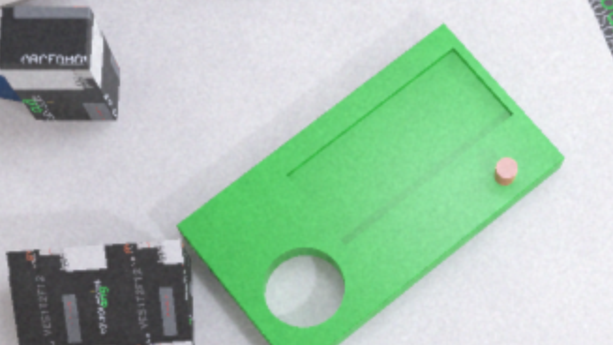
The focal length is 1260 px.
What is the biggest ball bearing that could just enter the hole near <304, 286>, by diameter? around 0.046 m
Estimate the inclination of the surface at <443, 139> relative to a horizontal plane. around 0 deg
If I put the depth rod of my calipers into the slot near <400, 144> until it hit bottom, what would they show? around 0.006 m
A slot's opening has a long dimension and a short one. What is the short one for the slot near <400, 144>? around 0.054 m
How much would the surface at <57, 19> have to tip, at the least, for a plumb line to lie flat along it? around 90 deg
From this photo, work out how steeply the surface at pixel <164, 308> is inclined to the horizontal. around 32 deg
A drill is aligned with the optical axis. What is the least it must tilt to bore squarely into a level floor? around 18 deg
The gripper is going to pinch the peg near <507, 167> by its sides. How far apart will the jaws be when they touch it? around 0.012 m
